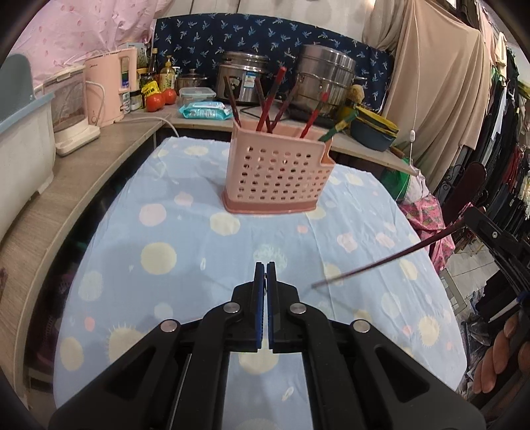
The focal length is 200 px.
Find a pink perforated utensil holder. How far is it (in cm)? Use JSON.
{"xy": [278, 172], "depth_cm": 31.1}
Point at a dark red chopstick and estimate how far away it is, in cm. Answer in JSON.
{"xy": [282, 70], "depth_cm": 18.1}
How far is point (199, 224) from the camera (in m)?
0.307
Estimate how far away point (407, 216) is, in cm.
84.6
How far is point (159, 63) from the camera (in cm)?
73.9
